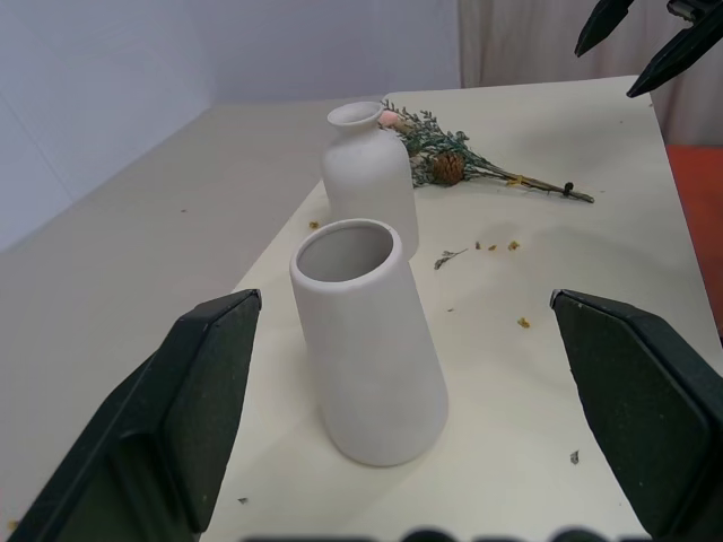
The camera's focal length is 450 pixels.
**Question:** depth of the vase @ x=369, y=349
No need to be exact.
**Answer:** 0.22 metres.

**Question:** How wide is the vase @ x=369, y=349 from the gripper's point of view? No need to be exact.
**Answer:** 0.06 metres.

